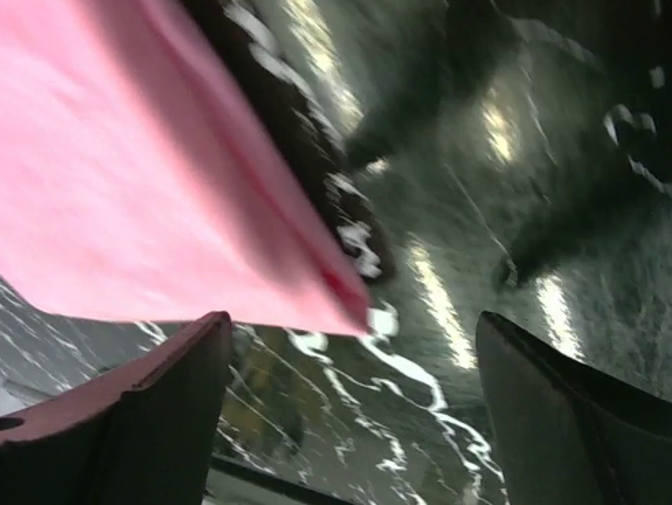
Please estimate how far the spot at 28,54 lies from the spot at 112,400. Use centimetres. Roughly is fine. 11cm
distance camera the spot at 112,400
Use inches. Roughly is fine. 3in
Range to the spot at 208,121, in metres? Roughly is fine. 0.14m
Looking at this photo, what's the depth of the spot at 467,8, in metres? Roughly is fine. 0.10m
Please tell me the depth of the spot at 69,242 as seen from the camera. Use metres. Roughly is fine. 0.22m
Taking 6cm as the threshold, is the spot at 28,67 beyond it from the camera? yes
